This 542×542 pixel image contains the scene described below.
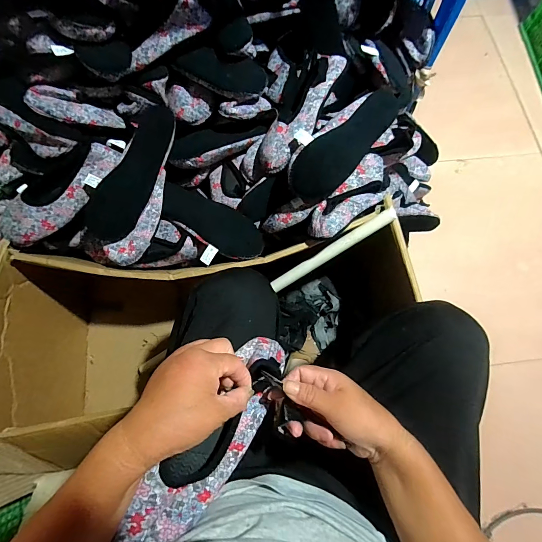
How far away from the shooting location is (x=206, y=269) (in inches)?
23.98

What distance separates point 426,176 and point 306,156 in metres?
0.451

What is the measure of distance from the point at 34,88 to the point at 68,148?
127 millimetres

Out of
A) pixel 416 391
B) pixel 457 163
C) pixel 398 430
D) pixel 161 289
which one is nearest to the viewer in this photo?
pixel 398 430

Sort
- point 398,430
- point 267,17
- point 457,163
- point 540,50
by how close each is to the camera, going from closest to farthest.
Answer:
point 398,430, point 267,17, point 457,163, point 540,50

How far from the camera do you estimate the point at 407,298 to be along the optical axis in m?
0.577

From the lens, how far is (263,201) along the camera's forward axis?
0.652 metres

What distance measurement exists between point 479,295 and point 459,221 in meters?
0.232

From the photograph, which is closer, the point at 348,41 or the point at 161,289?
the point at 348,41

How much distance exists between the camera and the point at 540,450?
0.860 metres

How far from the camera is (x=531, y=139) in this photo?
113.7 cm

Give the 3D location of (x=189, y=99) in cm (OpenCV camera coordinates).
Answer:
(-16.5, -34.7, 66.7)

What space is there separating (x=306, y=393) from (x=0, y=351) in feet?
1.832

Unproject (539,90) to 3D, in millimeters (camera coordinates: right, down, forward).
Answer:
(951, -639, 1166)

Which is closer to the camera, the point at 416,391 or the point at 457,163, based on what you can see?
the point at 416,391

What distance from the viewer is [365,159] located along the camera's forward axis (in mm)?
628

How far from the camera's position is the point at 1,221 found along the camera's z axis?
2.002 ft

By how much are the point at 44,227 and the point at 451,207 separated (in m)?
1.063

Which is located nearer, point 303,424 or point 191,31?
point 303,424

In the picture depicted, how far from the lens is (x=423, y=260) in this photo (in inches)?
38.83

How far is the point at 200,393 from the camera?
0.288 metres

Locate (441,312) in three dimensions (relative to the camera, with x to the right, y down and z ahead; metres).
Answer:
(0.232, 0.057, 0.447)

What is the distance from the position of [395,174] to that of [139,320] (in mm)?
727
